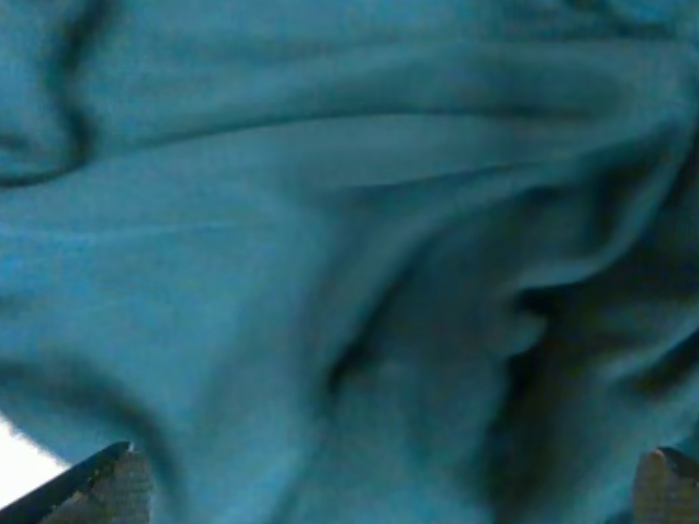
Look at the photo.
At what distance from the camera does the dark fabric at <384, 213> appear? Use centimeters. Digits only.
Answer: 17.3
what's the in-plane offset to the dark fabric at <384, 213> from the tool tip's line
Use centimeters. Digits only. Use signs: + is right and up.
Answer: (-0.2, 1.0)
